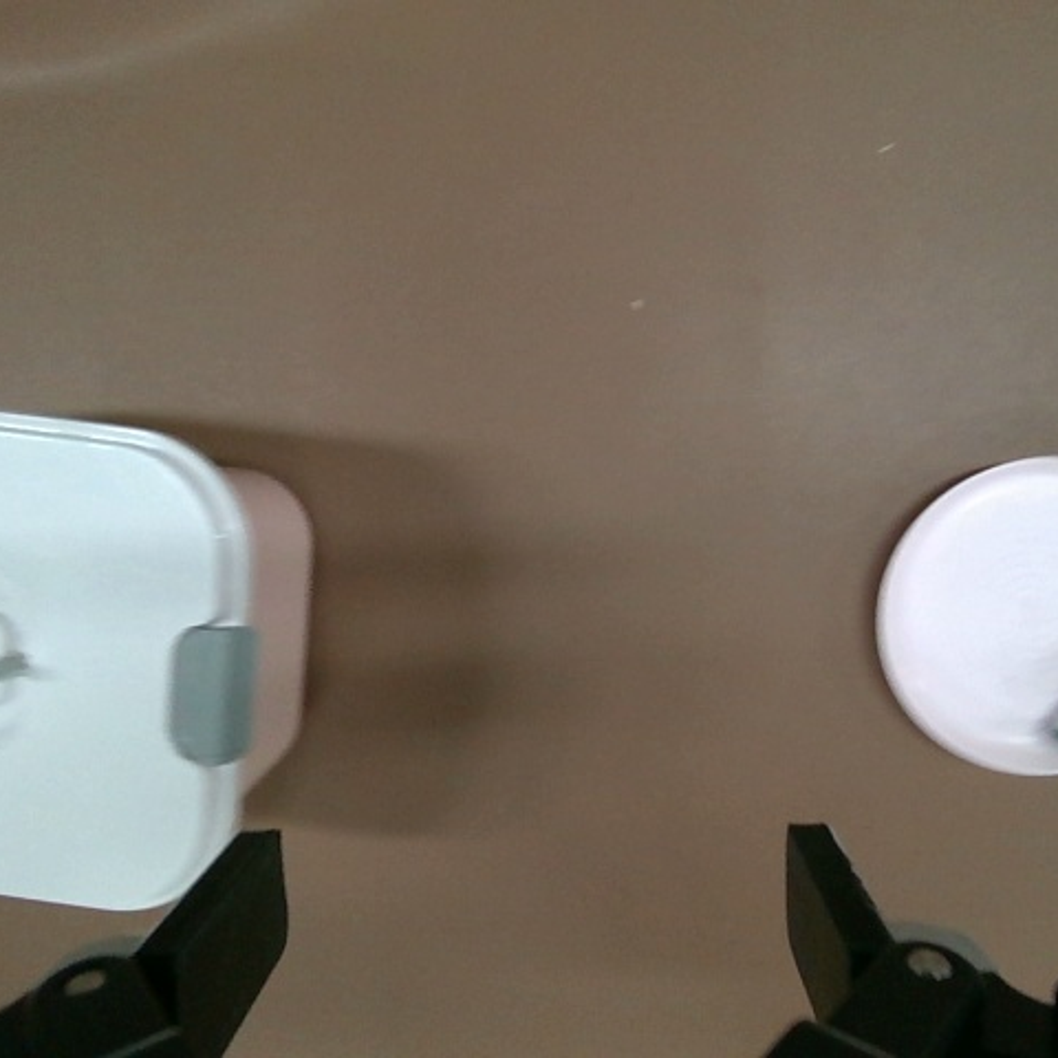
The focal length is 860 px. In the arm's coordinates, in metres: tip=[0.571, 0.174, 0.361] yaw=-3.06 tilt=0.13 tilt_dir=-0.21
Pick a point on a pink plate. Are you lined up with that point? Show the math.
Pink plate: at (1045, 602)
Going straight down, the gripper lands at: (645, 582)
Gap right in the picture ≈ 0.237 m
Gap up in the picture ≈ -0.012 m
Picture right, in the arm's axes = (cos(yaw), sin(yaw)) = (cos(-3.06), sin(-3.06)) = (-0.997, -0.082)
Picture up, in the arm's axes = (-sin(yaw), cos(yaw)) = (0.082, -0.997)
Move = gap right · picture right + gap up · picture up = 0.237 · (-0.997, -0.082) + (-0.012) · (0.082, -0.997) = (-0.237, -0.007) m
Goal = tip + move = (0.571, 0.174) + (-0.237, -0.007) = (0.334, 0.167) m
Length of the move = √((-0.237)² + (-0.007)²) = 0.237 m
Lined up (within 0.02 m)? 0.237 ≥ 0.02, so no
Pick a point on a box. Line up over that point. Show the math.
Box: at (34, 662)
Going straight down, the gripper lands at: (645, 582)
Gap right in the picture ≈ -0.285 m
Gap up in the picture ≈ -0.018 m
Picture right, in the arm's axes = (cos(yaw), sin(yaw)) = (cos(-3.06), sin(-3.06)) = (-0.997, -0.082)
Picture up, in the arm's axes = (-sin(yaw), cos(yaw)) = (0.082, -0.997)
Move = gap right · picture right + gap up · picture up = -0.285 · (-0.997, -0.082) + (-0.018) · (0.082, -0.997) = (0.283, 0.041) m
Goal = tip + move = (0.571, 0.174) + (0.283, 0.041) = (0.854, 0.215) m
Length of the move = √(0.283² + 0.041²) = 0.286 m
Already lined up (within 0.02 m)? 0.286 ≥ 0.02, so no
